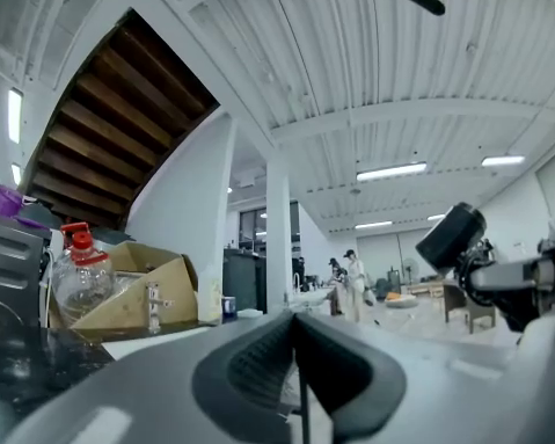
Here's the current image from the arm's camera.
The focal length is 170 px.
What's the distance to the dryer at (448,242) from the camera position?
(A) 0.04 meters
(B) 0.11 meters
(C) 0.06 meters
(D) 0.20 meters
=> (D) 0.20 meters
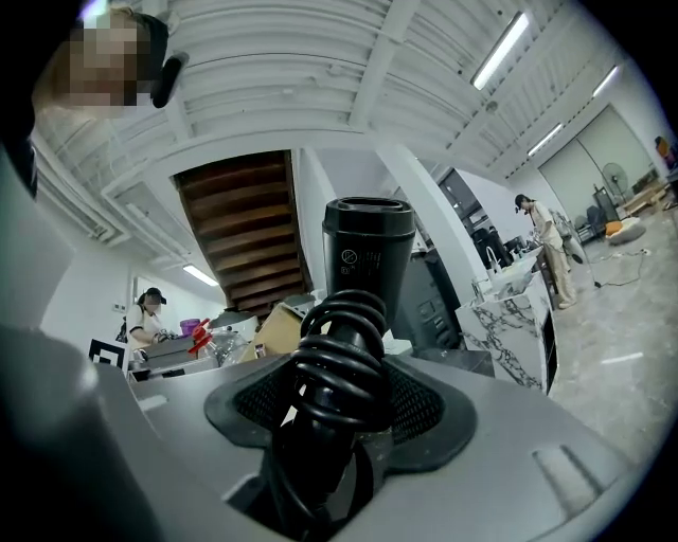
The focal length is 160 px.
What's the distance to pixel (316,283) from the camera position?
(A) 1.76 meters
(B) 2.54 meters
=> (B) 2.54 meters
